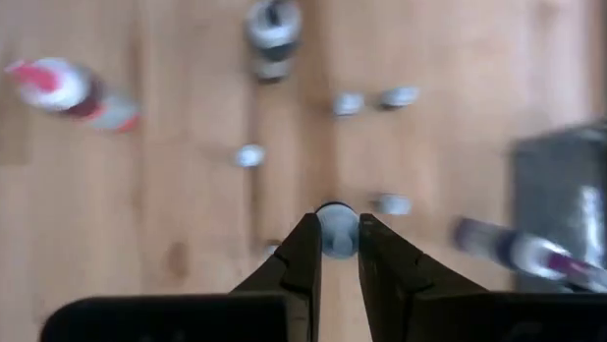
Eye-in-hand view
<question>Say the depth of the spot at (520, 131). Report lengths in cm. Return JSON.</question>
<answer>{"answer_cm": 33}</answer>
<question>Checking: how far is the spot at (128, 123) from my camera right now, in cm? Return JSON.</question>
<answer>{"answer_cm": 27}</answer>
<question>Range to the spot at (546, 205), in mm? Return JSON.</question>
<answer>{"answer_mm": 335}</answer>
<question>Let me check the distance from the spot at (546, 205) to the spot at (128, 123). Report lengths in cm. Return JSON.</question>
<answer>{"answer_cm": 43}</answer>
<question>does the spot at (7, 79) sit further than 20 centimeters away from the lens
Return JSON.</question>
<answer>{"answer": true}</answer>
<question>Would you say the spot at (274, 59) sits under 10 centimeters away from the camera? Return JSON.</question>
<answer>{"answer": false}</answer>
